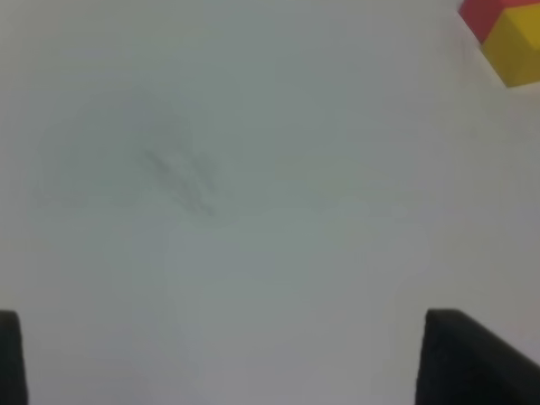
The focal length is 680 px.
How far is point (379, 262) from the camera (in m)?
0.36
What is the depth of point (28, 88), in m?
0.40
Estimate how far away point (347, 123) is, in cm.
40.9
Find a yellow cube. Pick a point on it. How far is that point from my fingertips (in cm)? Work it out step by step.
Where the fingertips would meet: at (228, 331), depth ≈ 12.4 cm
Yellow cube: at (522, 45), depth ≈ 41.7 cm
Forward = object depth − fingertip depth = 41.7 − 12.4 = 29.3 cm
Right of the fingertips ≈ 18.7 cm
Down from the fingertips ≈ -10.4 cm
Total distance = √(forward² + right² + down²) = √(29.3² + 18.7² + (-10.4)²) = 36.3 cm
